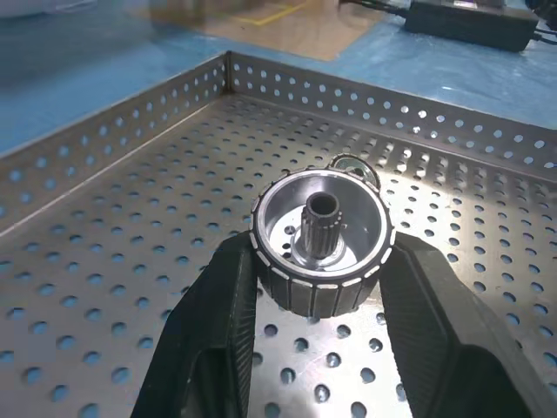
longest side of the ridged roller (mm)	18
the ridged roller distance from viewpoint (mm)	85
